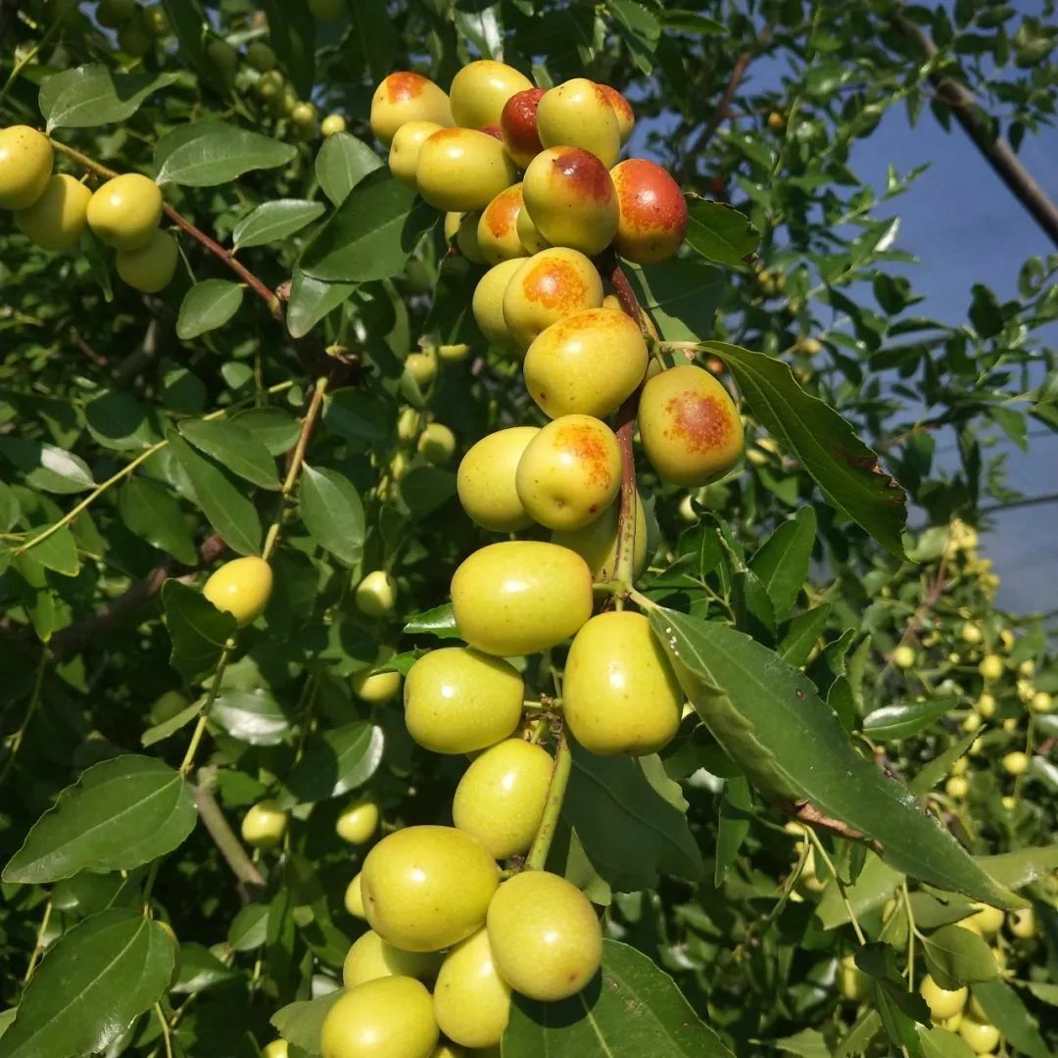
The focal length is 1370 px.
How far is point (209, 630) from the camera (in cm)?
31.3
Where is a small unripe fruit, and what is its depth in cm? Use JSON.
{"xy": [520, 597], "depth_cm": 23.9}
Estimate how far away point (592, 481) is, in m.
0.242
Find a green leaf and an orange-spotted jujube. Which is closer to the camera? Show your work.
Green leaf: at (808, 750), depth ≈ 22.4 cm
Orange-spotted jujube: at (689, 426), depth ≈ 25.4 cm
Compare the depths: 22.4 < 25.4
Answer: green leaf
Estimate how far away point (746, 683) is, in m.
0.234
